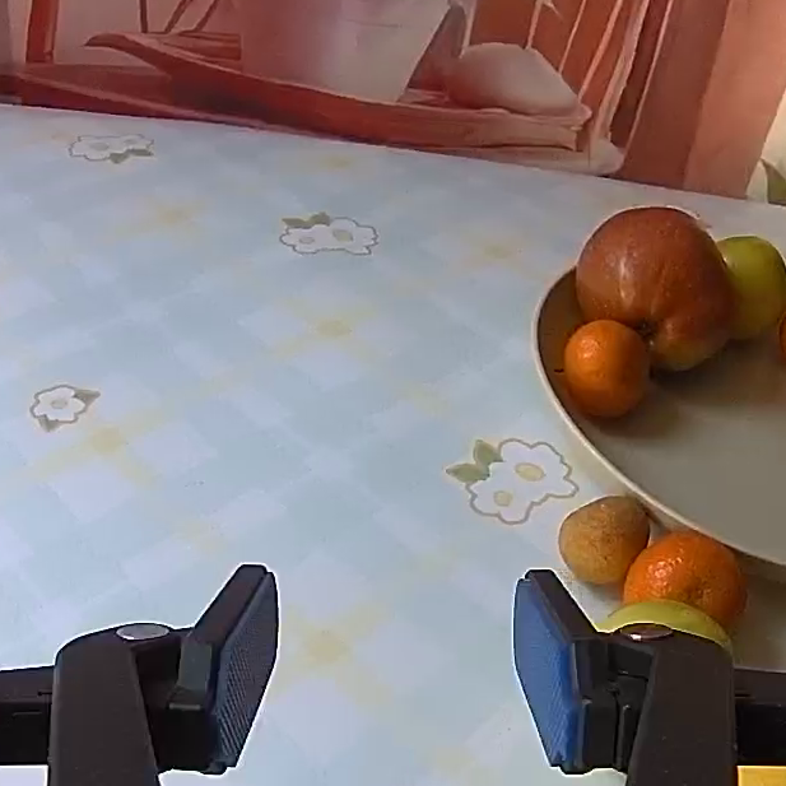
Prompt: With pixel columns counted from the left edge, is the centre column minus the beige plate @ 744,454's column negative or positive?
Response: negative

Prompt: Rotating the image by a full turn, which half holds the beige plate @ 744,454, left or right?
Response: right

